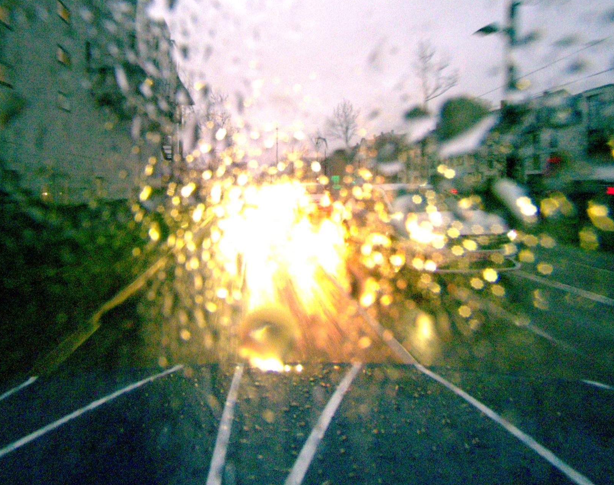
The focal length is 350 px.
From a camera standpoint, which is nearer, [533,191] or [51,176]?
[51,176]

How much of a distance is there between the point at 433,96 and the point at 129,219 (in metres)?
15.5

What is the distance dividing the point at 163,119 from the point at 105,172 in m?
12.8

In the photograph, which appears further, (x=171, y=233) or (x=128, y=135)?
(x=128, y=135)

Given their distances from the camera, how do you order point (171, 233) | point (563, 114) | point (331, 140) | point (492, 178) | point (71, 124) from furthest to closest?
point (492, 178) → point (563, 114) → point (331, 140) → point (71, 124) → point (171, 233)

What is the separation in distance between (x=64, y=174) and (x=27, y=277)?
18833mm

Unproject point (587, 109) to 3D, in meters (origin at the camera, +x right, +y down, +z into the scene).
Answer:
(32.70, -16.28, 46.41)

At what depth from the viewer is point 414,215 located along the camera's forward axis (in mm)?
6398

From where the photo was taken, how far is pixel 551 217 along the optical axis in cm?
1608

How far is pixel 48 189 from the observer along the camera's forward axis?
17.6 metres

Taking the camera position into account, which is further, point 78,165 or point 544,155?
point 544,155

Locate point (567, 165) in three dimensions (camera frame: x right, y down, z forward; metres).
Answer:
(32.14, -10.23, 49.91)

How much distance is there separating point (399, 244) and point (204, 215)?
11.7m

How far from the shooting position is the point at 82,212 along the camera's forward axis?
57.4 feet

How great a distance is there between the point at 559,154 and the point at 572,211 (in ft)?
124

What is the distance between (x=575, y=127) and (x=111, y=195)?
54589 millimetres

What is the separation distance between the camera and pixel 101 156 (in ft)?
80.6

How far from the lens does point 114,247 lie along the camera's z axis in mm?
7196

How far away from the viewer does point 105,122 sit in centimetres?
2491

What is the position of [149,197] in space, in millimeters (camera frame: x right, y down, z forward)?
(-16643, -4591, 33778)

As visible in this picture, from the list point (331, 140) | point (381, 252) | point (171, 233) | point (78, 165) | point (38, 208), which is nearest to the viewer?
point (381, 252)

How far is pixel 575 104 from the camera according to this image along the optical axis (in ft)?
163

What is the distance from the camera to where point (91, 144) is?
22783mm
